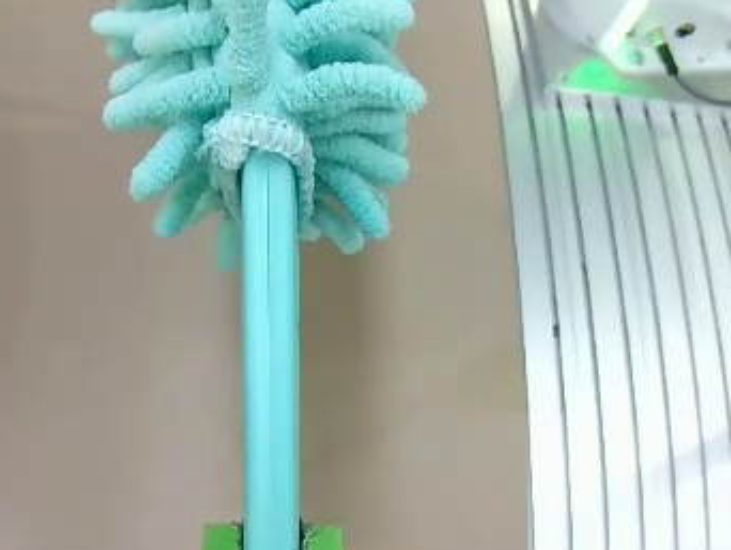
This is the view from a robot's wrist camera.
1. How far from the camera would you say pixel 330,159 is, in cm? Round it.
15 centimetres
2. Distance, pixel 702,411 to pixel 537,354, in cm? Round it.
15 centimetres
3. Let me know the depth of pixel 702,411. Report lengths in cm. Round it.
59 centimetres
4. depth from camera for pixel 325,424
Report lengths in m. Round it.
0.41 metres
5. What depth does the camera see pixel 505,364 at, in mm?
438 millimetres
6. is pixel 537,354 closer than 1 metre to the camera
yes
